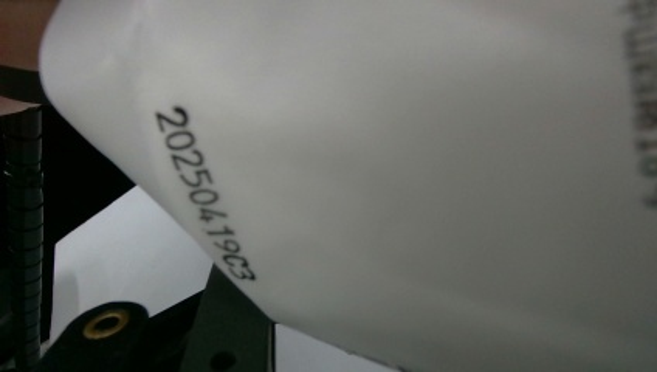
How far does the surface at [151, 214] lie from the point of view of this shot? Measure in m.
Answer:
It's roughly 0.317 meters from the lens.
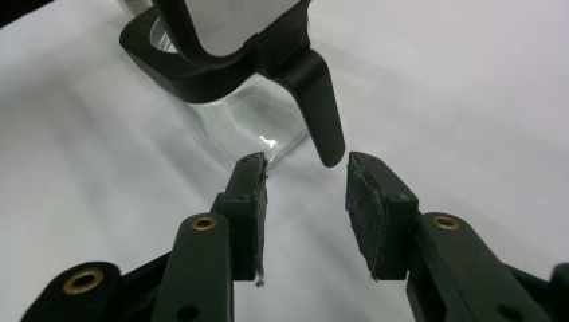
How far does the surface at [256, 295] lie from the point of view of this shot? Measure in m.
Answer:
It's roughly 0.137 meters from the lens.
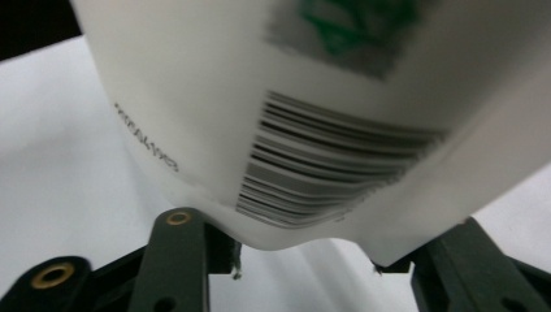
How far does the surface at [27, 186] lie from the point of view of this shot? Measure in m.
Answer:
It's roughly 0.173 meters from the lens.
